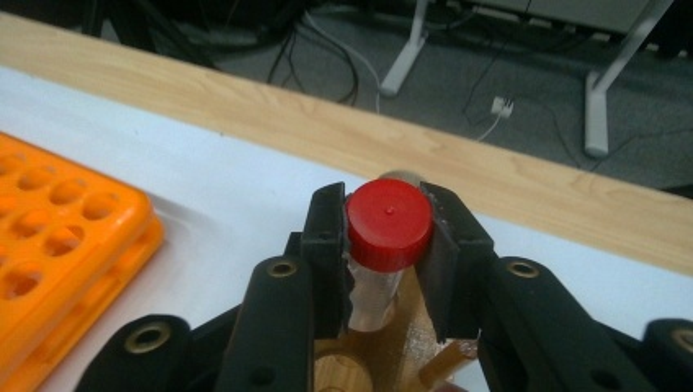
estimated depth of the point at [422, 118] (mm): 1306
the red-capped tube @ [389, 221] camera distance (mm): 79
d(the point at [270, 102], the red-capped tube @ [389, 221]) (mm): 298
